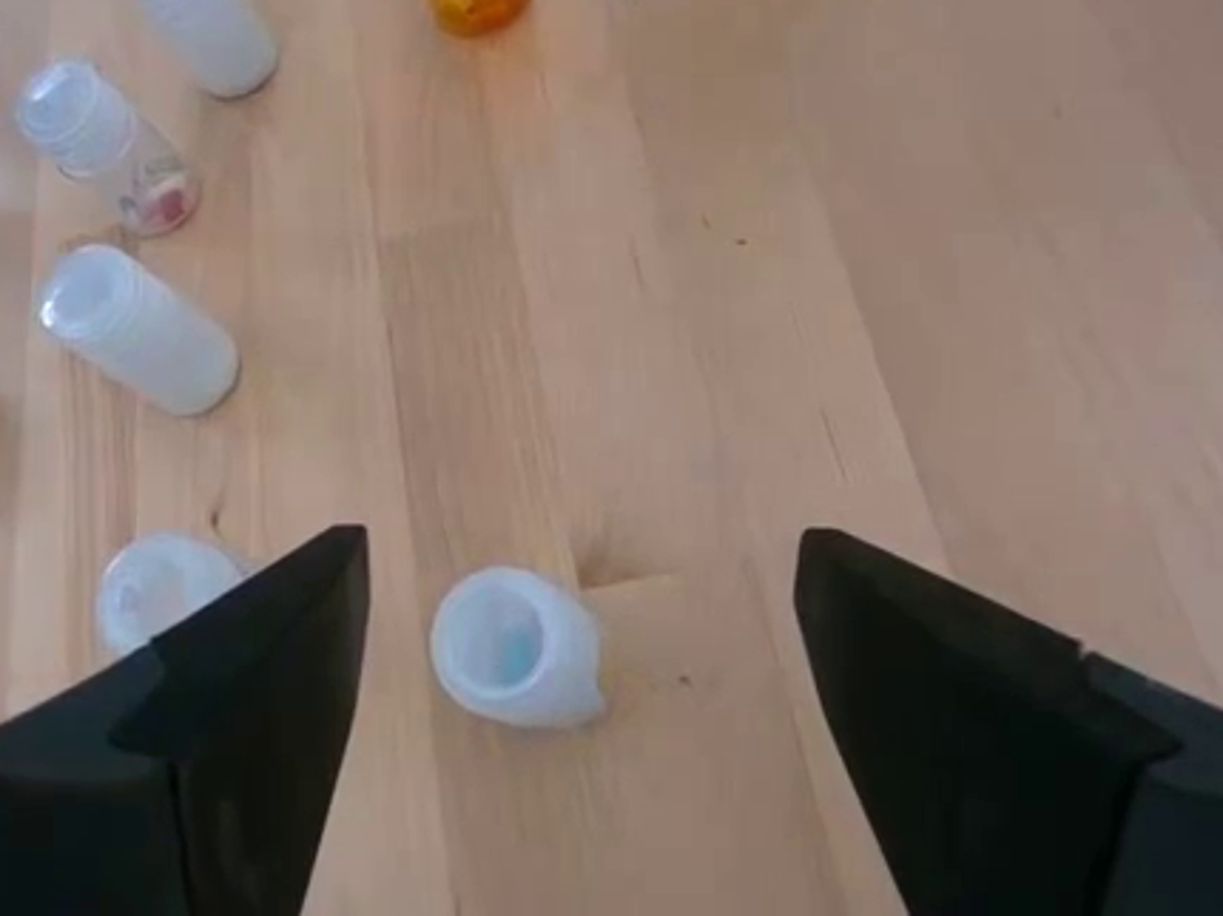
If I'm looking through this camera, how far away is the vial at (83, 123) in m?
0.30

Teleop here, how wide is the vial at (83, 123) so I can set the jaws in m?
0.03

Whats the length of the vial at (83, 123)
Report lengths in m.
0.07

